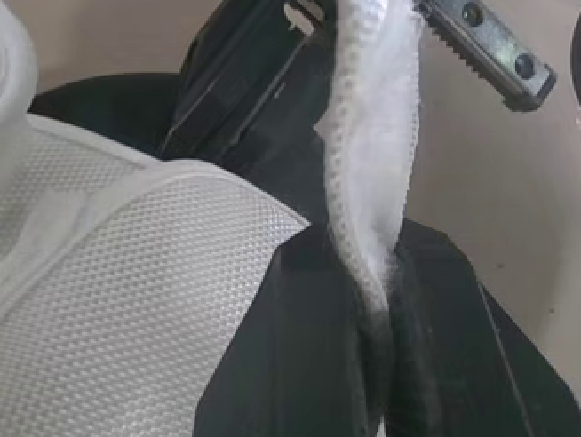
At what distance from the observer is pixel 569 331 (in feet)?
0.912

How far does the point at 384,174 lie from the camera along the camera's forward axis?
75 mm

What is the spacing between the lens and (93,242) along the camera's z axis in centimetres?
11.4

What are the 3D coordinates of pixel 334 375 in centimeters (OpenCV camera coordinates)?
(0.4, 1.4, 6.3)

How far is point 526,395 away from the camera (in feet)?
0.207

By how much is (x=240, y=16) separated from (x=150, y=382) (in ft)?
0.290

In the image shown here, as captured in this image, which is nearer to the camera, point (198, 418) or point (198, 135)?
point (198, 418)

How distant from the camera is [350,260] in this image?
7.4cm

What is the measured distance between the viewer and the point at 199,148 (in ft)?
0.525

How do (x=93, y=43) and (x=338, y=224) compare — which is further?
(x=93, y=43)

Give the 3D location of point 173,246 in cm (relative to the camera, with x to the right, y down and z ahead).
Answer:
(-2.0, 0.5, 12.0)

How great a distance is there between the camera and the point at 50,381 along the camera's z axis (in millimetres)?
99

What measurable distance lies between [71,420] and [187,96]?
3.20 inches

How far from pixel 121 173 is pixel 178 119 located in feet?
0.091

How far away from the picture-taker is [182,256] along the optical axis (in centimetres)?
12.0

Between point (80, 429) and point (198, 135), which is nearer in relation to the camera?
point (80, 429)

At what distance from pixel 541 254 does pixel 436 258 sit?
231 mm
